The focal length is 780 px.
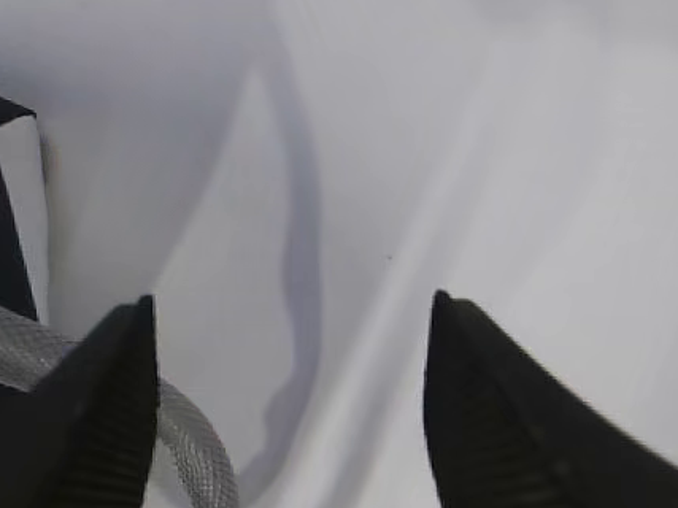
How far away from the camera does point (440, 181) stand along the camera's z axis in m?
0.282

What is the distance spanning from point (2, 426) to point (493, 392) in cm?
5.4

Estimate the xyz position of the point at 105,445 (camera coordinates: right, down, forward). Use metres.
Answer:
(-0.028, 0.023, 0.094)

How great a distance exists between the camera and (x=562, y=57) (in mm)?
274

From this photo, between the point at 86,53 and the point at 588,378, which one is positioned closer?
the point at 588,378

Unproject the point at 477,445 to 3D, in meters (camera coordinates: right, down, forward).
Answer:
(0.017, 0.023, 0.098)

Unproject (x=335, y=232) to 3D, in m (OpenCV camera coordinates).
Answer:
(-0.001, -0.008, 0.294)

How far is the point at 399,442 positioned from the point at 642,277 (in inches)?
3.79

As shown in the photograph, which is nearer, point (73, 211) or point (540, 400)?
point (540, 400)

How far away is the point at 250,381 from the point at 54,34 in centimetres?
18.8

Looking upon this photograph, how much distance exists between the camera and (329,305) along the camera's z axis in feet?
0.952

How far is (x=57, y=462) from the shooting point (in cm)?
7.7

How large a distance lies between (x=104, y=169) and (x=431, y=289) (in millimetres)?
150

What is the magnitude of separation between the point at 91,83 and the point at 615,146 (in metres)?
0.219

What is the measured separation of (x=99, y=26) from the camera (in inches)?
13.52

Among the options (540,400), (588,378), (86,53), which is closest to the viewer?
(540,400)

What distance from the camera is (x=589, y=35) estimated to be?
27.2 cm

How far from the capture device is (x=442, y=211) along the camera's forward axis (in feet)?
0.921

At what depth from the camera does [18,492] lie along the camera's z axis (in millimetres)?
72

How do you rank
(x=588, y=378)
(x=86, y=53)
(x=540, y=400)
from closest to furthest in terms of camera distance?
1. (x=540, y=400)
2. (x=588, y=378)
3. (x=86, y=53)

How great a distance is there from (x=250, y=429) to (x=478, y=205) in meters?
0.116

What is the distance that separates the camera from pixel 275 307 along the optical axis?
296 millimetres
